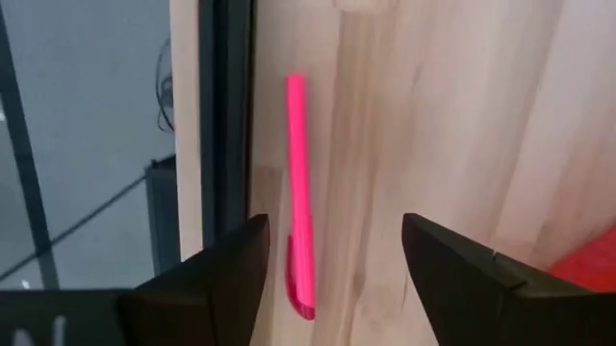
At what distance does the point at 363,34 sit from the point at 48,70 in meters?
1.166

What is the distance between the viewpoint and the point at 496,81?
14.0 centimetres

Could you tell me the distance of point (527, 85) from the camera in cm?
13.9

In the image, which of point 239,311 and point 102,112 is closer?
point 239,311

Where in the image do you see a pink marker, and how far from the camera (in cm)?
(299,192), 15.8 cm

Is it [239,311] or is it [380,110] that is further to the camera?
[380,110]

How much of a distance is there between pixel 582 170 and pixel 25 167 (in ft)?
4.739

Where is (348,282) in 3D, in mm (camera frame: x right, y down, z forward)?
(22, 62, 180)

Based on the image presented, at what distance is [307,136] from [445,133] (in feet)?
0.219

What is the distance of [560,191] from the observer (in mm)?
153

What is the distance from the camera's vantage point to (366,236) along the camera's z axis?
170mm

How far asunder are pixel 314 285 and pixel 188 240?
0.245 feet

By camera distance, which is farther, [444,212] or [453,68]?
[444,212]

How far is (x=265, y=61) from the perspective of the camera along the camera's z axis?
0.147m

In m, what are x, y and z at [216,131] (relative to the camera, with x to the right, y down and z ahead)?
(-0.042, -0.020, 0.140)

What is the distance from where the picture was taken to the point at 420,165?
6.12 inches

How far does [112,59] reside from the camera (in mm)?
890

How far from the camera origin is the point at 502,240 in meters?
0.163

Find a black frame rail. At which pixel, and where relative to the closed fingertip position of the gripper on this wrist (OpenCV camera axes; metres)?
(226, 125), offset (-0.048, -0.042, 0.031)
